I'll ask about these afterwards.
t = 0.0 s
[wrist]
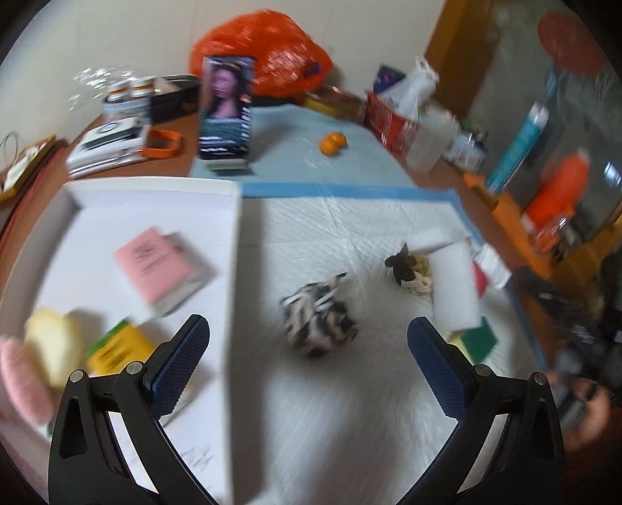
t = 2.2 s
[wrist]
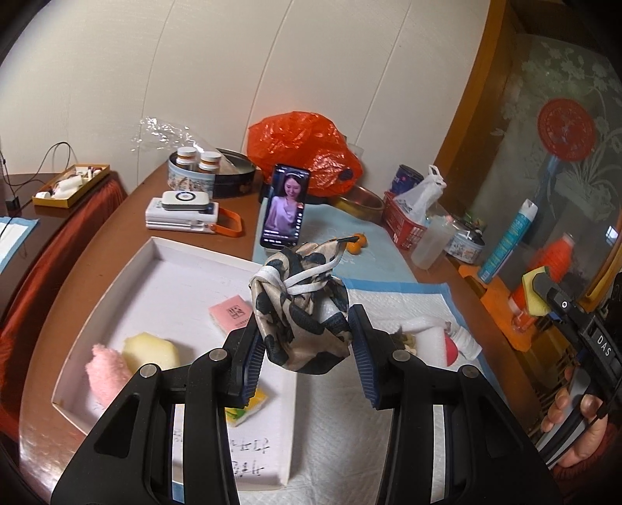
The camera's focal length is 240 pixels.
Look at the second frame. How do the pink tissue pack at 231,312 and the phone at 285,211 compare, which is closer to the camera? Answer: It's the pink tissue pack.
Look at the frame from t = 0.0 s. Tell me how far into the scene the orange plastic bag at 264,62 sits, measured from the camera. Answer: 0.377 metres, roughly.
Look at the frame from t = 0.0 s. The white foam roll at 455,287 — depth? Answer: 0.206 metres.
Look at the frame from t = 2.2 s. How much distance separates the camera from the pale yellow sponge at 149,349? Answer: Roughly 0.204 metres.
